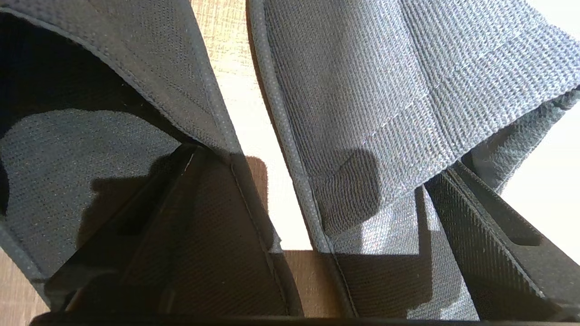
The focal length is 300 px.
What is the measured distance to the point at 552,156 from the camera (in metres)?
0.150

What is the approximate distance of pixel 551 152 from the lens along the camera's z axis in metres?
0.150

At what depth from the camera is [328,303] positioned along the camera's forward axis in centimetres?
10.5

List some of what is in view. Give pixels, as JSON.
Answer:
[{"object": "slippers", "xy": [398, 90]}]
